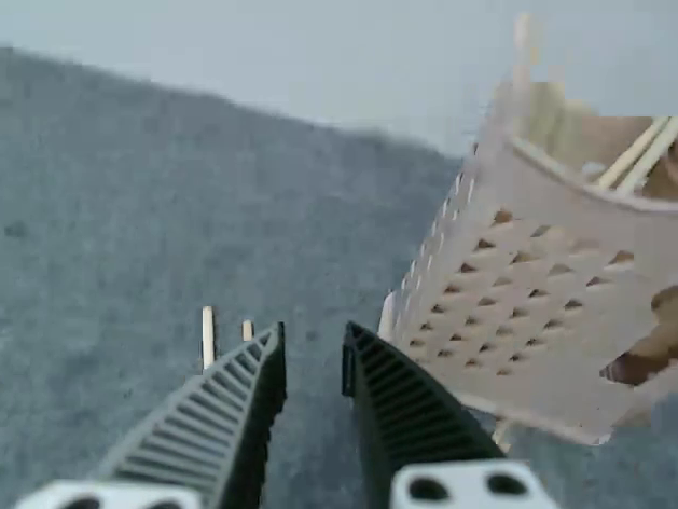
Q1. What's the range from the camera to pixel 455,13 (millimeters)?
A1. Maybe 358 mm.

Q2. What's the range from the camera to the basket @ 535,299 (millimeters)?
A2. Maybe 207 mm.

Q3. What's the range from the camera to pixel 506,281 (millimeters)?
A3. Maybe 204 mm.

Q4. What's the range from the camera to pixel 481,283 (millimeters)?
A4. Maybe 208 mm.

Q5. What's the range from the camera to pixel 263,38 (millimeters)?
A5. Maybe 378 mm.

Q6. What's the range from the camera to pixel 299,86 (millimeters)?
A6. Maybe 403 mm.

